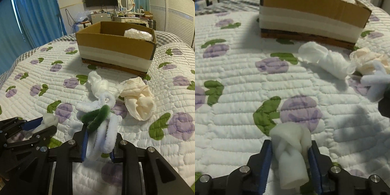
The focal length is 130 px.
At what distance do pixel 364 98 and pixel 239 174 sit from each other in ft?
0.568

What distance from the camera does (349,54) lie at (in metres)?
0.255

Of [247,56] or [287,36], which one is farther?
[287,36]

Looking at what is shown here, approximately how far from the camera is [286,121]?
137 millimetres

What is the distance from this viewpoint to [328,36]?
9.83 inches

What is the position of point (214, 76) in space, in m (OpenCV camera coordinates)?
(-0.109, -0.032, 0.165)

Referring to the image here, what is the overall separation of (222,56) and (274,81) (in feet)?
0.352

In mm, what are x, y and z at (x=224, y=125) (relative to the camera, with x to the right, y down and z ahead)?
(-71, 28, 125)

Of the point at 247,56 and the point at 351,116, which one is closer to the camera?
the point at 351,116

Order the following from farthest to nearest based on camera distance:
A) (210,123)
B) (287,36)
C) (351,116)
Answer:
(287,36), (351,116), (210,123)

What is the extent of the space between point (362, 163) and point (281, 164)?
0.085 meters

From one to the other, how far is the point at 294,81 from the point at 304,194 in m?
0.131

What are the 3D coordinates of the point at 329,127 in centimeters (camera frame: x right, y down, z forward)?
(3.9, 3.1, 13.5)

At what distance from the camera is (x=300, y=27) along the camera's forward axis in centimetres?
23.3

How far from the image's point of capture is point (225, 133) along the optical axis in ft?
0.392

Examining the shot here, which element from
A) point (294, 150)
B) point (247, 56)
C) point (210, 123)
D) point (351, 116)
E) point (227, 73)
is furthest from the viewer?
point (247, 56)

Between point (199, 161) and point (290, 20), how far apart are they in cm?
25.0

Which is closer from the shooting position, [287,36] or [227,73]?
[227,73]

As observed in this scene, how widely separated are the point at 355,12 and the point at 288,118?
23.5cm

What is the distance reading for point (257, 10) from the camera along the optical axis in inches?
13.40

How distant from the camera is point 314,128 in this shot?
0.134m

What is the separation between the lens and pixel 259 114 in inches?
5.46

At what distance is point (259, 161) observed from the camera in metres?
0.083
